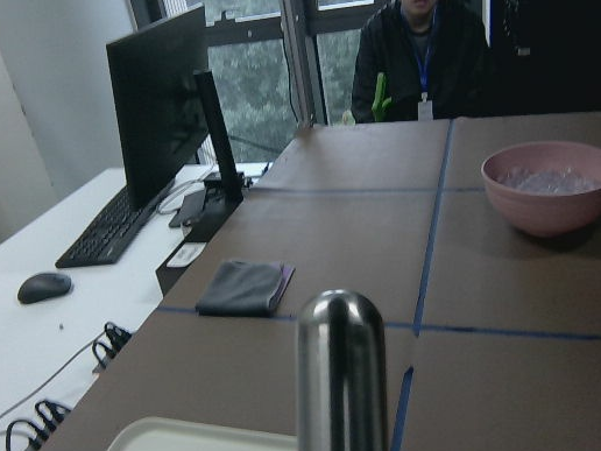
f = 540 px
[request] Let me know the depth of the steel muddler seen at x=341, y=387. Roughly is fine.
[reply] 12 cm.
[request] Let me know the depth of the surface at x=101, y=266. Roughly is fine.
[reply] 112 cm.
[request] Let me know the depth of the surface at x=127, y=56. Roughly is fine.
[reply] 95 cm.
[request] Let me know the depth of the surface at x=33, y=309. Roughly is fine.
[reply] 101 cm.
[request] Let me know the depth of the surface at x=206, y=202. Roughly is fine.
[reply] 121 cm.
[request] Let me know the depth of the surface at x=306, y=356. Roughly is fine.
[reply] 13 cm.
